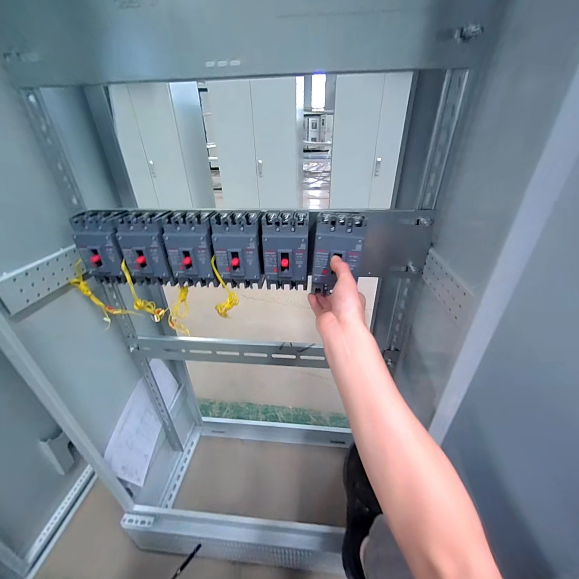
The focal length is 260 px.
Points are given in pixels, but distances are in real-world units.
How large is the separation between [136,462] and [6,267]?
58.1 cm

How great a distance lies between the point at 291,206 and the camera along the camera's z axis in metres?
2.527

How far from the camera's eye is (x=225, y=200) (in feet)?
8.531

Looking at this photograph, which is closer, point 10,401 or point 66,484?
point 10,401

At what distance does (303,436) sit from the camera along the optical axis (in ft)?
3.281

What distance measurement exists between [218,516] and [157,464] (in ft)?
0.812

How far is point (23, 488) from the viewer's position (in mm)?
643

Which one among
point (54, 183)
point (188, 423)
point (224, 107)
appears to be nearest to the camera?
point (54, 183)

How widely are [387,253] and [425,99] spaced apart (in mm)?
302

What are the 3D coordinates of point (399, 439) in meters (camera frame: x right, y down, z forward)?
(0.115, 0.157, 0.274)

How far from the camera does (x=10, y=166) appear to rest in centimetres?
42.1

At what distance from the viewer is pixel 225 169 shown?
2.464 m

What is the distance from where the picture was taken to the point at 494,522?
1.624 ft

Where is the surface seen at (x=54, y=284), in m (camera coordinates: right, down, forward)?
(-0.426, -0.008, 0.476)

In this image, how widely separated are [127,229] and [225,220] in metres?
0.172

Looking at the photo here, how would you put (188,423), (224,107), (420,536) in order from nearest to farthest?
1. (420,536)
2. (188,423)
3. (224,107)

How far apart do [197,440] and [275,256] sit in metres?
0.939

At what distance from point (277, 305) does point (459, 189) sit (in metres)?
1.549

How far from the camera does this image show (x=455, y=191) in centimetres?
43.4

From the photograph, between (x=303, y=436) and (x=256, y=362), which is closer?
(x=256, y=362)

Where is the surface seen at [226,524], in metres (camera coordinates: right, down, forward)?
(-0.161, 0.602, 0.672)

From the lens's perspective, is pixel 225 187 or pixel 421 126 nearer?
pixel 421 126

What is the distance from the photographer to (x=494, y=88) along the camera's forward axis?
1.198ft
